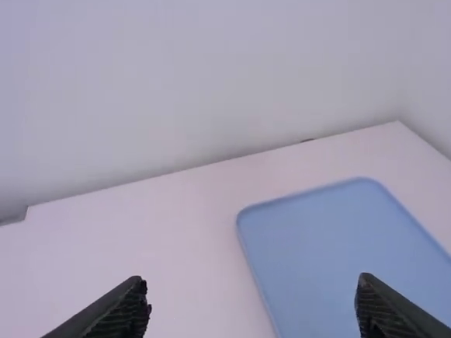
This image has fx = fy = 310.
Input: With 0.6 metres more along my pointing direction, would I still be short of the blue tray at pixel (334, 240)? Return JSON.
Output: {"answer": false}
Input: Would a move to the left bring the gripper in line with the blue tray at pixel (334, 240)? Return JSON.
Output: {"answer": false}
